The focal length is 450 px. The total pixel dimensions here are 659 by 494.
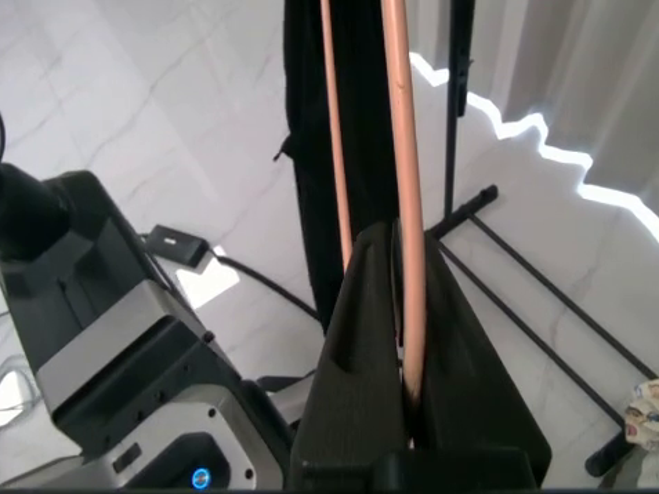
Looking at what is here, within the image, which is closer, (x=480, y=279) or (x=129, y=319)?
(x=129, y=319)

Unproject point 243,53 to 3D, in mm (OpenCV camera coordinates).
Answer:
(-357, -815, 1881)

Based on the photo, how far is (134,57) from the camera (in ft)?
6.813

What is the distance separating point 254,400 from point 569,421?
94.1cm

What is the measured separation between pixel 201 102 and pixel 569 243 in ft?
4.774

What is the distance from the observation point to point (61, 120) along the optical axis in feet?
6.597

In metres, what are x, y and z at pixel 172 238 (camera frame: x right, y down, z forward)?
(-0.519, -0.031, 1.503)

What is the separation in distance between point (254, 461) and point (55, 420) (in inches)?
7.72

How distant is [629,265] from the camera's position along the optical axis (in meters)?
1.186

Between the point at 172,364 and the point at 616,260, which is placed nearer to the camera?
the point at 172,364

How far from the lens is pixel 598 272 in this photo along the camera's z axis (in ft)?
3.928

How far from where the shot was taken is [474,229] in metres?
1.343

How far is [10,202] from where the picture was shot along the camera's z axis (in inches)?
17.55

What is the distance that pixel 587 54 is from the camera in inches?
44.20

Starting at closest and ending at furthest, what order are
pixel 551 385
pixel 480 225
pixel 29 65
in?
pixel 551 385 → pixel 480 225 → pixel 29 65

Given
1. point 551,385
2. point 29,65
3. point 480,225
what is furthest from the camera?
point 29,65

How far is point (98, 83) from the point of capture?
2063mm

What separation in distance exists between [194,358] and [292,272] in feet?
3.103

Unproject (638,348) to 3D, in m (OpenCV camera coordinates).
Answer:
(0.793, 0.260, 1.086)

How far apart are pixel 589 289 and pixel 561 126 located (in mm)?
515

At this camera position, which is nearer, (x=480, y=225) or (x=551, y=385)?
(x=551, y=385)

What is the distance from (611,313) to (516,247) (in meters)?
0.305

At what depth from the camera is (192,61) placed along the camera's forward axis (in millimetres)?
1947
